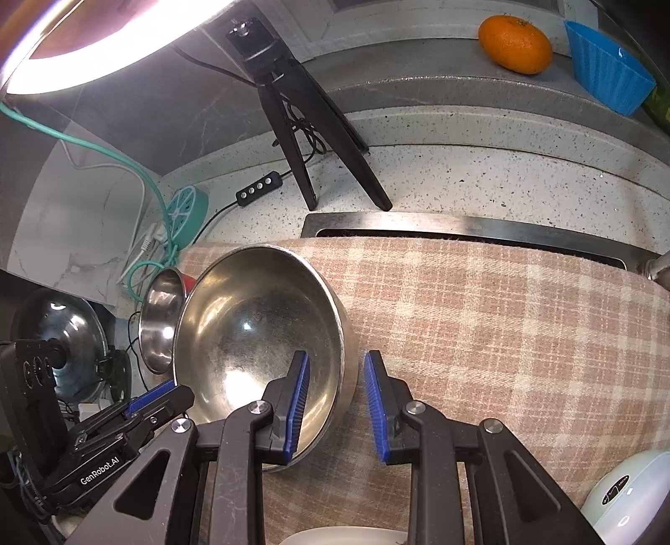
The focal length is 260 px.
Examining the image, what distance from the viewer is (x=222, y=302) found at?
184 mm

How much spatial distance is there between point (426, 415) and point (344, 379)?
5.2 centimetres

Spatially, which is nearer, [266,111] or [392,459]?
[392,459]

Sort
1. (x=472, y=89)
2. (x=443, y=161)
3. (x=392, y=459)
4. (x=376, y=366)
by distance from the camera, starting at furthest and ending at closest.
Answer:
(x=443, y=161) → (x=472, y=89) → (x=376, y=366) → (x=392, y=459)

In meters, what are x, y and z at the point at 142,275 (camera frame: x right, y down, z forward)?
(-0.397, -0.032, 0.420)

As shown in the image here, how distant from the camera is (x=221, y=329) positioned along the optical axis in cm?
18.7

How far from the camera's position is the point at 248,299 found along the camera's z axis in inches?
7.22

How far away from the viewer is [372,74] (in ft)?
0.65

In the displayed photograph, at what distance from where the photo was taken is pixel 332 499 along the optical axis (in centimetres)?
16.3

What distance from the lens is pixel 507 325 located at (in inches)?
5.92

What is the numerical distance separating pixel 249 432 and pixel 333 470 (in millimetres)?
148

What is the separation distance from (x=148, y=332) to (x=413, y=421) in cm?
29.5

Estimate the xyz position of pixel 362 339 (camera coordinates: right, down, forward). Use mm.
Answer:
(20, 36, 191)

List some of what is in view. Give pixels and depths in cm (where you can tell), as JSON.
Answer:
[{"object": "smaller bowl", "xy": [161, 321], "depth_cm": 24.9}, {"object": "blue cup", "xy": [605, 69]}, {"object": "white bowl", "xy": [345, 536]}]

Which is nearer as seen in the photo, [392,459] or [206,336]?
[392,459]

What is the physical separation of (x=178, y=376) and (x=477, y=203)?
0.991ft

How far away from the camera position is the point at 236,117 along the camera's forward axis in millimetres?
266

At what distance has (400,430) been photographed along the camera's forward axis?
7.1cm
